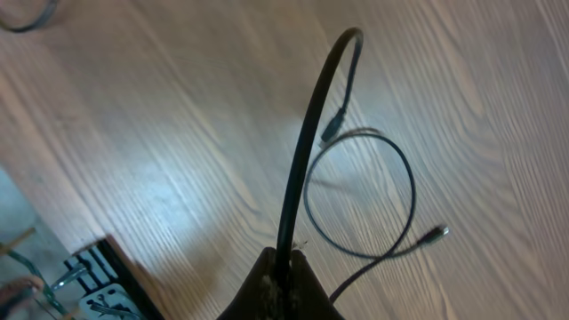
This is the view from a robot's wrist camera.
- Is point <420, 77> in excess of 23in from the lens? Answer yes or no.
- No
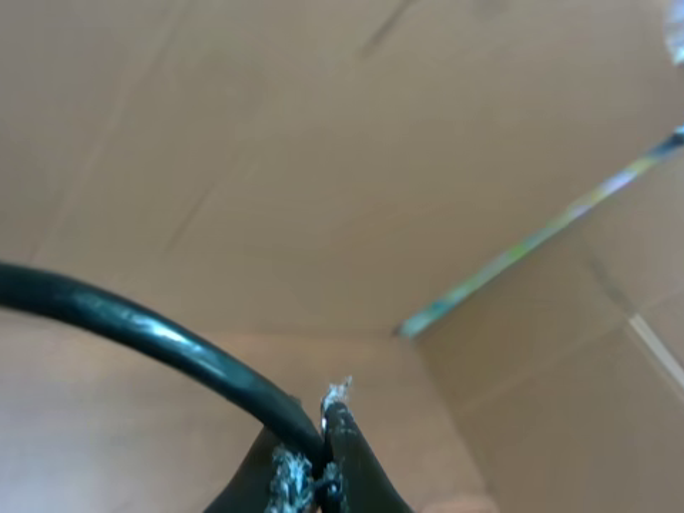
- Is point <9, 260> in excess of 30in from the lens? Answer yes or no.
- No
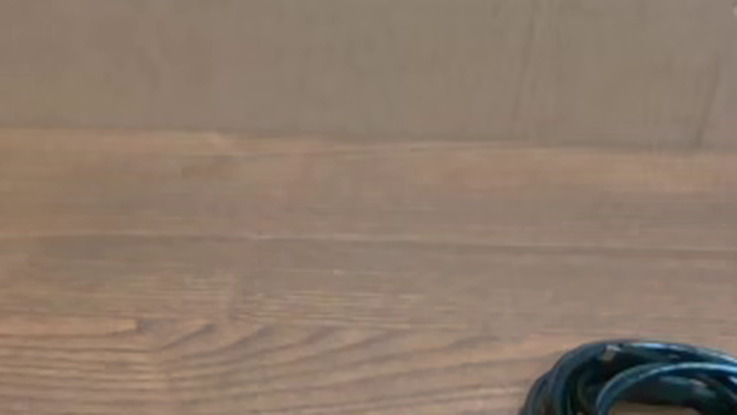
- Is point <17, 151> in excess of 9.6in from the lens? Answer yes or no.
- Yes
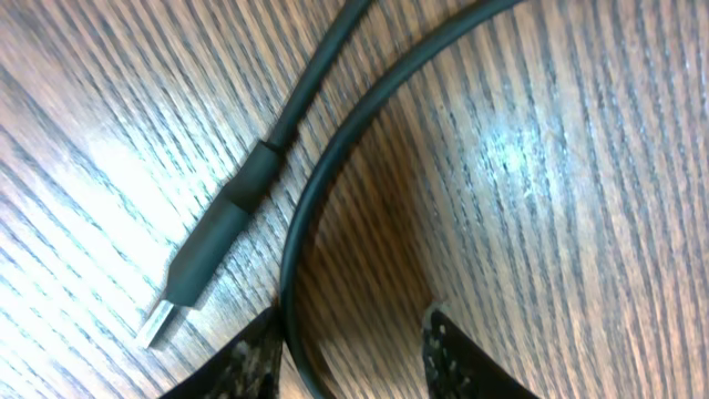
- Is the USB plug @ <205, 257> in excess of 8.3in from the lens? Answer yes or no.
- No
